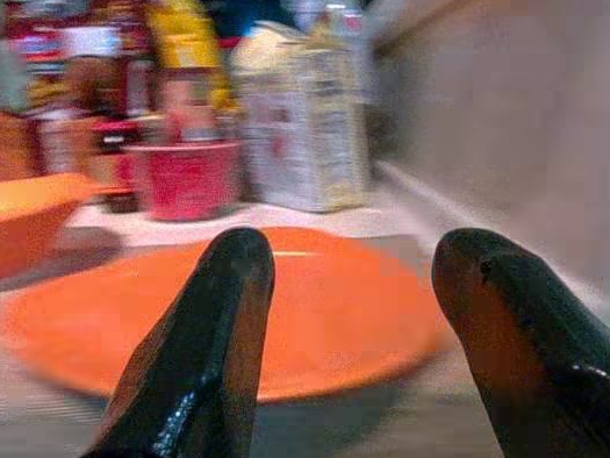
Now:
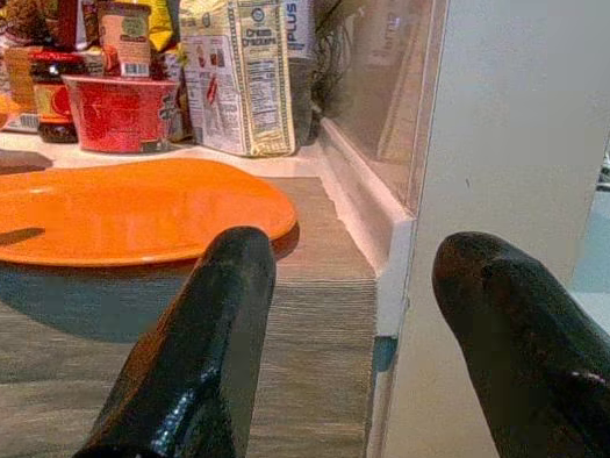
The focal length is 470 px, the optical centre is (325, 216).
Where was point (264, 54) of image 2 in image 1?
[330, 105]
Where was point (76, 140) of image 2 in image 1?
[141, 209]
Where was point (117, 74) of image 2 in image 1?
[181, 140]
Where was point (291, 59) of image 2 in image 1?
[356, 107]
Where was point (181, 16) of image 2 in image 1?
[239, 74]
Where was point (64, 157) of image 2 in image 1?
[130, 230]
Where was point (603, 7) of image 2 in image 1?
out of view
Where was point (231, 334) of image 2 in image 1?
on the gripper
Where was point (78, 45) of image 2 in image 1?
[132, 112]
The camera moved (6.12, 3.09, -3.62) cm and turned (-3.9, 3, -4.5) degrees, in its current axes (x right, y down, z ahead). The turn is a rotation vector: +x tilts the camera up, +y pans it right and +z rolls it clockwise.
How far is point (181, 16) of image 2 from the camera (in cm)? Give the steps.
Match in image 1: (239, 74)
Lens distortion: small
Corrected for the turn = (239, 74) rotated by (3.9, -3, 4.5) degrees = (224, 29)
Parallax in x = 224 - 181 = 43 px
Pixels from centre = 224 - 325 = -101 px
Depth = (focal length * move right - pixels from centre * move ahead) / parallax = (470 * 6.12 - (-101) * (-3.62)) / 43 = (2876.4 - 365.62) / 43 = 2510.78 / 43 = 58.4 cm
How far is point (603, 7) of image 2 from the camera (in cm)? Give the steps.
Match in image 1: out of view, so can't triangulate
Depth by eye ≈ 21.9 cm
